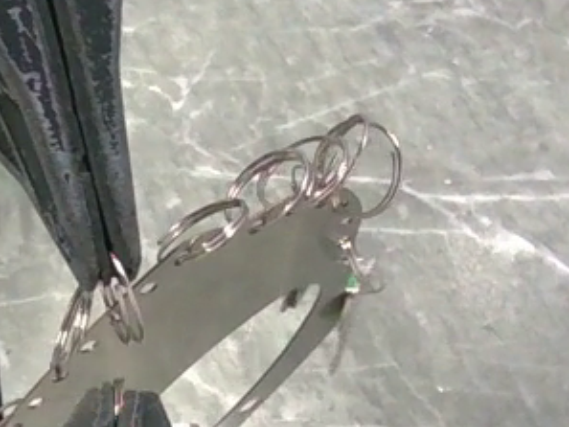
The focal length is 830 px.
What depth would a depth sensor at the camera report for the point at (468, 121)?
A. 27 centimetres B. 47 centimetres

B

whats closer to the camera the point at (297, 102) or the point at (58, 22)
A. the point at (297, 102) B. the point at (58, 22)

B

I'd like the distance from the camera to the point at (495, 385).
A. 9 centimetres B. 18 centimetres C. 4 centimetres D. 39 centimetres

D

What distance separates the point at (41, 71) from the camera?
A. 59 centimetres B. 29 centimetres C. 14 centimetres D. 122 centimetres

C

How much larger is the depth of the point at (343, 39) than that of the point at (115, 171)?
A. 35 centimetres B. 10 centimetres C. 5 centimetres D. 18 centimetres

A

